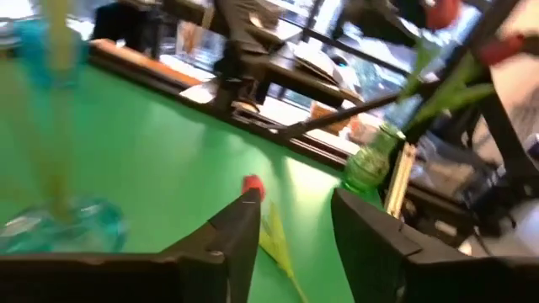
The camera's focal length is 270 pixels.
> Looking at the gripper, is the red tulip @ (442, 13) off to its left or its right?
I'd say right.
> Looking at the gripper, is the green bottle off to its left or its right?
I'd say right.
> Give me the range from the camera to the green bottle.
I'd estimate 49.4 cm.
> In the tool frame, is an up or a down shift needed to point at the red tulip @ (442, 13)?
It's up in the gripper's frame.
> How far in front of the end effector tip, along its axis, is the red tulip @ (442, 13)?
The red tulip @ (442, 13) is 29.1 cm ahead.
